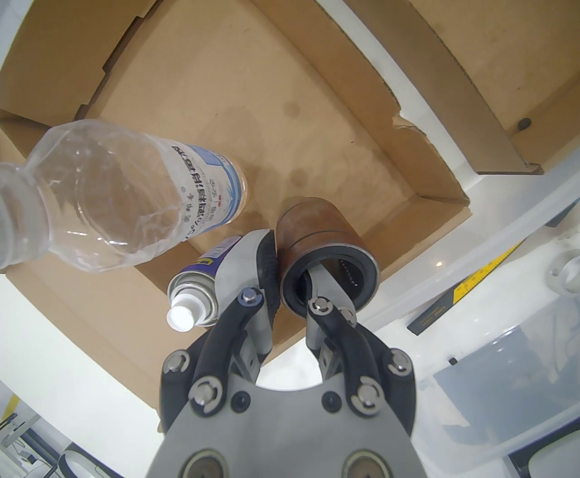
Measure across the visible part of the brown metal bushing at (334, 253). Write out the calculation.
True span ≈ 4.9 cm
Edges: (277, 260), (367, 249)
Span in the image = sqrt((367 - 277)^2 + (260 - 249)^2) = 91 px
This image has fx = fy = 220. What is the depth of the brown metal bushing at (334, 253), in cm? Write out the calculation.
Depth = focal length * true span / span in the image = 220 * 4.9 / 91 = 11.8 cm
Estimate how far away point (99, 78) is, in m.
0.185
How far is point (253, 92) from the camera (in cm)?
18.5
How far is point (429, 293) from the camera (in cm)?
12.3
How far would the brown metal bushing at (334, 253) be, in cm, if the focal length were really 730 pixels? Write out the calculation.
Depth = focal length * true span / span in the image = 730 * 4.9 / 91 = 39.3 cm
